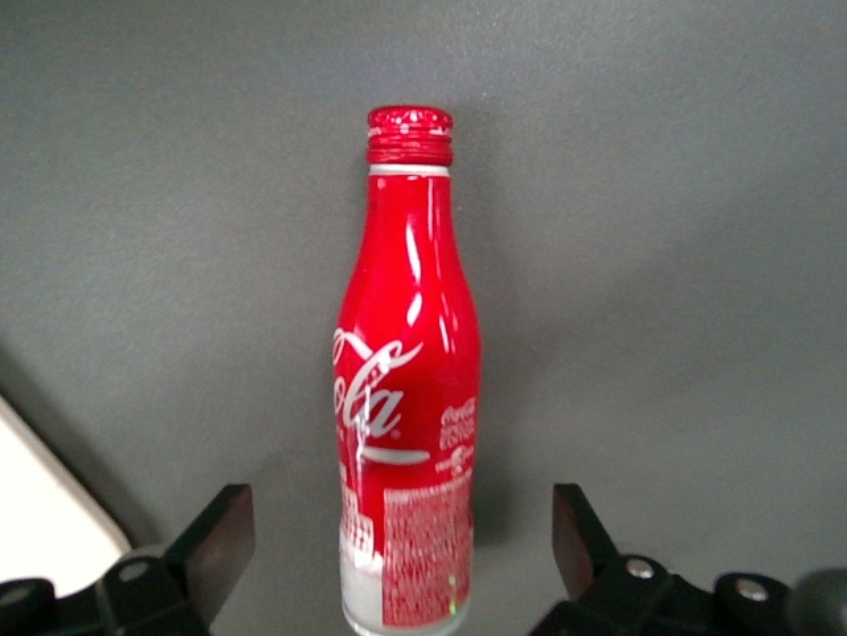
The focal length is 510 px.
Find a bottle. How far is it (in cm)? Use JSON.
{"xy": [409, 411], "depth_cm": 15.5}
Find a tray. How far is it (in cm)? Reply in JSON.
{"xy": [39, 518], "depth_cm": 21.7}
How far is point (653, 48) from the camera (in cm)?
18.6
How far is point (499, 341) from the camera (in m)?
0.21
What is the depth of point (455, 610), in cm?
18.4
